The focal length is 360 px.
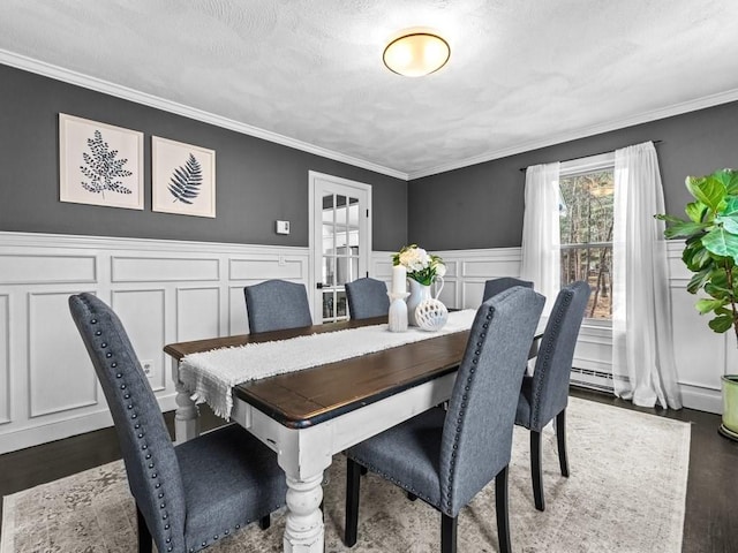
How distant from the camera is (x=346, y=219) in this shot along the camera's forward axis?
4.28 meters

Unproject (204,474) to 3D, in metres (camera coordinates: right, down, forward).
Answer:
(-0.49, 0.60, 1.09)

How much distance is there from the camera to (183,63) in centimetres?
230

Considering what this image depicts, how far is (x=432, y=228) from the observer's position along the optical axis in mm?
4758

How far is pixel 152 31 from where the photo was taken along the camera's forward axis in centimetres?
199

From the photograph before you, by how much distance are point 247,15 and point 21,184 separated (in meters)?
1.79

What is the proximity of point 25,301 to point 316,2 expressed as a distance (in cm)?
247

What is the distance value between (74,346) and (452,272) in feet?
12.1

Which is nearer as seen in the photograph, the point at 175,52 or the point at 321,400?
the point at 321,400

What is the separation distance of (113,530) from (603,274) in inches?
158

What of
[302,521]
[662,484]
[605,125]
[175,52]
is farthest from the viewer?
[605,125]

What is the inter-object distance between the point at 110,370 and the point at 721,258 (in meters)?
3.22

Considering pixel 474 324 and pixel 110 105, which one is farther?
pixel 110 105

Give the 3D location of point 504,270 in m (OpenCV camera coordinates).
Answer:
(1.51, -0.07, 4.04)

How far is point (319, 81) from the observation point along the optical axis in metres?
2.51

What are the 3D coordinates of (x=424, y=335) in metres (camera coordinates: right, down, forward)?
(0.29, 0.31, 1.91)

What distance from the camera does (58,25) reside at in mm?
1938

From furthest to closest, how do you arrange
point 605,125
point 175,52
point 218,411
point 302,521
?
1. point 605,125
2. point 175,52
3. point 218,411
4. point 302,521

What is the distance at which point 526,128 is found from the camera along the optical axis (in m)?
3.37

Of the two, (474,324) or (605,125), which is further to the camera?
(605,125)

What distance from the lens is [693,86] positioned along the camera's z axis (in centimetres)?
263

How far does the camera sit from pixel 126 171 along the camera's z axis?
2.67 m

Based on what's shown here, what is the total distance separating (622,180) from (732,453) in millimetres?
2155
